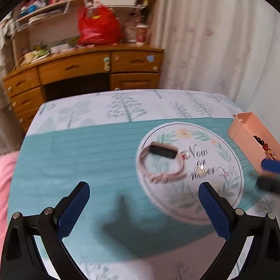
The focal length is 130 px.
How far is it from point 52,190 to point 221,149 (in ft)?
1.011

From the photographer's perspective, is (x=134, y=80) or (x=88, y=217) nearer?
(x=88, y=217)

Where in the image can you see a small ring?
(222, 172)

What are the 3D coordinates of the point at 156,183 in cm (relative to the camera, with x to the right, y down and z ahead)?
(2.3, 6.0, 17.7)

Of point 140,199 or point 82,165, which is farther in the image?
point 82,165

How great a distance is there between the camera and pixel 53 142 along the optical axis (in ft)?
0.693

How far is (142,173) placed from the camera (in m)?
0.186

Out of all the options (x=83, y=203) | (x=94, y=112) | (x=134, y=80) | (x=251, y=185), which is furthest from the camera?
(x=134, y=80)

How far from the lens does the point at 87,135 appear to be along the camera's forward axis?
230mm

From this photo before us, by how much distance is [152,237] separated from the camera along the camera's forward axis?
125 mm

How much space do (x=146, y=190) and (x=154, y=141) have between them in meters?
0.092

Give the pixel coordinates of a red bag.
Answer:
[98,23]

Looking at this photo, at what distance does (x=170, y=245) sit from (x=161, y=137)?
179 millimetres

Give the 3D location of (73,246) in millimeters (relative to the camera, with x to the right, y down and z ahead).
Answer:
(-80, 126, 104)

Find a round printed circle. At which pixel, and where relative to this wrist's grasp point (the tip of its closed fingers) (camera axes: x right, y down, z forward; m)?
(225, 189), offset (0.136, 0.039, 0.042)

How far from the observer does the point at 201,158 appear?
213mm

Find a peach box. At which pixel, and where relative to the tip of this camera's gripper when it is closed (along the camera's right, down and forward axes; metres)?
(242, 131), offset (0.219, -0.062, 0.095)

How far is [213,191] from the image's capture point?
8.6 centimetres

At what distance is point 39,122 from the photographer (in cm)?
24.6

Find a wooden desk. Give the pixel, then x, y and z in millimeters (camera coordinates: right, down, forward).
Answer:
[92,69], at (-303, -451, 714)

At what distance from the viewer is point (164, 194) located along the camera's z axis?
0.166 m

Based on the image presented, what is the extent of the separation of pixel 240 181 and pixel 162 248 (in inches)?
6.98
